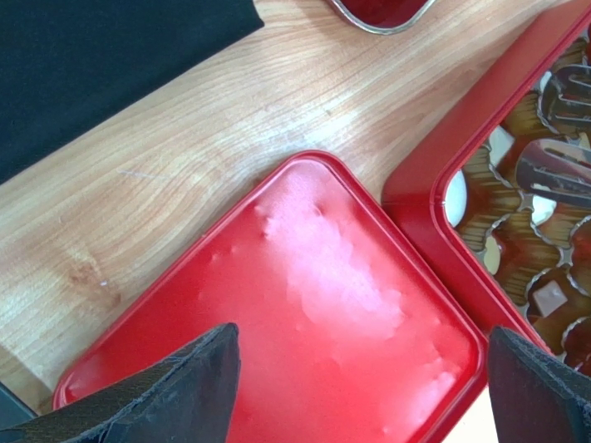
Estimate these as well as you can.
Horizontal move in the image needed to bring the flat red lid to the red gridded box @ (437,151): right.
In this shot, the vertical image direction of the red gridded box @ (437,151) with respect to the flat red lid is up.
